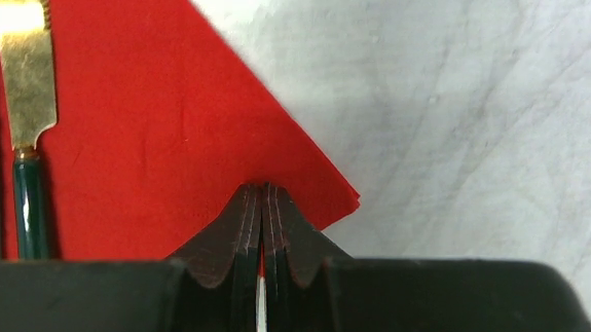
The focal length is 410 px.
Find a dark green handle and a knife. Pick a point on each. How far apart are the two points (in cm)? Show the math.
Dark green handle: at (29, 171), depth ≈ 14.4 cm
Knife: at (22, 13), depth ≈ 13.4 cm
Difference across the image ≈ 5.4 cm
Depth difference = 14.4 - 13.4 = 1.0 cm
Straight-line distance = sqrt(difference across the image^2 + depth difference^2) = sqrt(5.4^2 + 1.0^2) = 5.5 cm
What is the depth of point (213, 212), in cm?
15.3
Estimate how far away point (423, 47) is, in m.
0.135
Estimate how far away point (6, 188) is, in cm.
15.2
